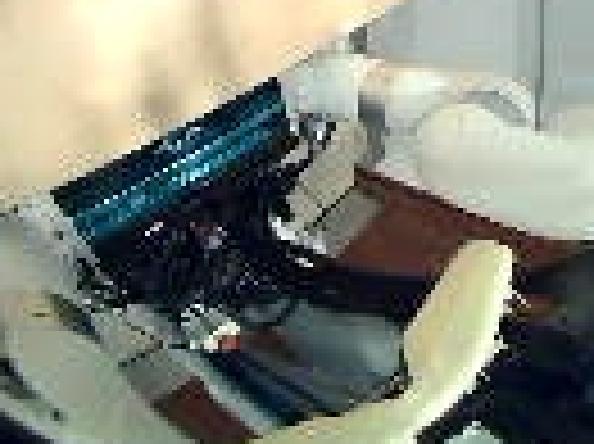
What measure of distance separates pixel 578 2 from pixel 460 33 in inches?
17.67

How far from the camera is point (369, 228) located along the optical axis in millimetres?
1899

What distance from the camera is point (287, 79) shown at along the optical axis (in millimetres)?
472

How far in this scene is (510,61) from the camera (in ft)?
3.362

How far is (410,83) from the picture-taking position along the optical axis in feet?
1.200

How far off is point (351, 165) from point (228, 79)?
5.075ft

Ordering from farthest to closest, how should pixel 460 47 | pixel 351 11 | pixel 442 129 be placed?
pixel 460 47
pixel 351 11
pixel 442 129

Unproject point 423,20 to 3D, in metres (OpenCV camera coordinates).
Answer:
(0.468, -0.695, 1.097)

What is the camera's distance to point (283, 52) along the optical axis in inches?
15.74

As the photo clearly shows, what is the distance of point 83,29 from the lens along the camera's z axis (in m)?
0.258

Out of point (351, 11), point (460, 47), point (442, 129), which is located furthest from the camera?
point (460, 47)

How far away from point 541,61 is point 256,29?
42.99 inches

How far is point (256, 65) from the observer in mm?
386

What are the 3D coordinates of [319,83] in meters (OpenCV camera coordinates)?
(0.027, -0.177, 0.452)

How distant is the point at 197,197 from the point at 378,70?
0.293 meters

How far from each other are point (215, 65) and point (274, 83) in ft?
0.424

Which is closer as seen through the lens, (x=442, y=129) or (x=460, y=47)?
(x=442, y=129)

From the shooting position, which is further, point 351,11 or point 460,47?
point 460,47

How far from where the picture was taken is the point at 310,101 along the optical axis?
1.566ft

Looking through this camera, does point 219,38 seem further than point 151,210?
No

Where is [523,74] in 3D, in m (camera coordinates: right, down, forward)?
(0.802, -0.420, 1.039)

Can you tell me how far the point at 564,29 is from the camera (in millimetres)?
814

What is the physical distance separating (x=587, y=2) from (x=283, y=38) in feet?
3.308
